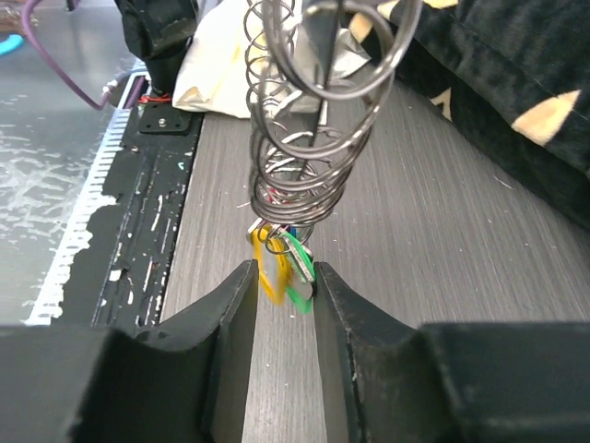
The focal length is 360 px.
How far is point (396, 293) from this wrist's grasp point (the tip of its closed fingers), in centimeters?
23.8

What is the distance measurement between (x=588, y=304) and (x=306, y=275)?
13.72 inches

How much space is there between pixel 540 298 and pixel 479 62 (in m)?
0.245

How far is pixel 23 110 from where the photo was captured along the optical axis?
0.526 m

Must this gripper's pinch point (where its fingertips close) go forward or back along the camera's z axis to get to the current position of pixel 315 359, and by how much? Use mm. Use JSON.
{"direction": "forward", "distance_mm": 176}

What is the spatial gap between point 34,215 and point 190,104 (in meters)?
0.234

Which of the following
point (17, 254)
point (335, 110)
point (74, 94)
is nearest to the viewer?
point (17, 254)

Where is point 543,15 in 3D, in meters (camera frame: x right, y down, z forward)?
(0.231, -0.192, 0.327)

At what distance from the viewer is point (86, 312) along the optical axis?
355 mm

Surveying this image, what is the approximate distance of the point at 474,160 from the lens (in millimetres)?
445

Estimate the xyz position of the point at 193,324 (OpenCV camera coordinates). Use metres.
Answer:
(-0.022, 0.023, 0.082)

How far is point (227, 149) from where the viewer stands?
0.470 m

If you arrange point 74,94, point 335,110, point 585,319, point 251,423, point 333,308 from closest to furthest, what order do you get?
point 333,308, point 251,423, point 585,319, point 335,110, point 74,94

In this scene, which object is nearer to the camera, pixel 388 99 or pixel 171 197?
pixel 171 197

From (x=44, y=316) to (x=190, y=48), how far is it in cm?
37.4

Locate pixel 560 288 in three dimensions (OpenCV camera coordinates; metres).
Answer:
(0.266, 0.062, 0.352)

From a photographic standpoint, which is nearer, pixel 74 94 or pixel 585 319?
pixel 585 319

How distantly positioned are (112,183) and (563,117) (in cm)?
48.2

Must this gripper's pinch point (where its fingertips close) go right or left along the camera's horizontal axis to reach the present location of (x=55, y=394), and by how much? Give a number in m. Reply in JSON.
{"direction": "left", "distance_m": 0.018}

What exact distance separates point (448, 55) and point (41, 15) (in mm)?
736

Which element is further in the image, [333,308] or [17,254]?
[17,254]

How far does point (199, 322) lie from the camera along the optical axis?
0.276 feet

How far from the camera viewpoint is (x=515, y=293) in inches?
13.84

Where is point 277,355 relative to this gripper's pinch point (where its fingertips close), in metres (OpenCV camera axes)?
(-0.009, 0.100, 0.179)

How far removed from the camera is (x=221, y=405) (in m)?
0.070

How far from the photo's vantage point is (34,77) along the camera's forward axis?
0.570 metres

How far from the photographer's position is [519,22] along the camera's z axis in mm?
341
